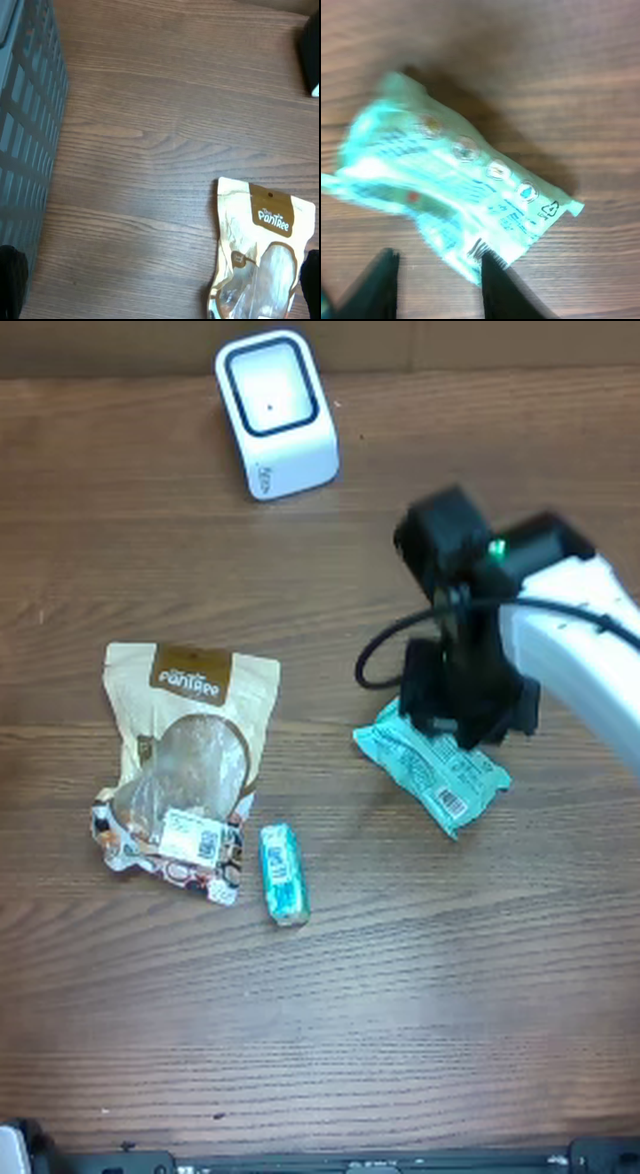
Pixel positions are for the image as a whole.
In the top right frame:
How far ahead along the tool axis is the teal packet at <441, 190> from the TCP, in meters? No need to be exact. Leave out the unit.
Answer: 0.05
